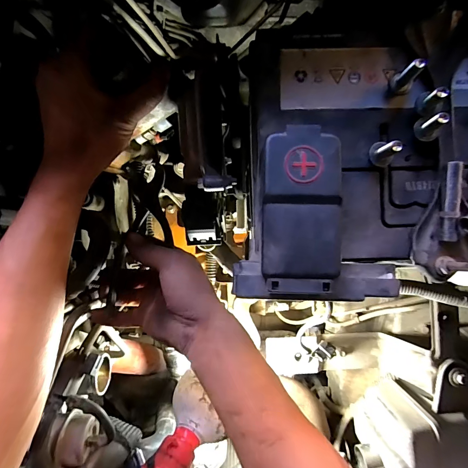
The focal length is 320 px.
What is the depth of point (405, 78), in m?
0.20
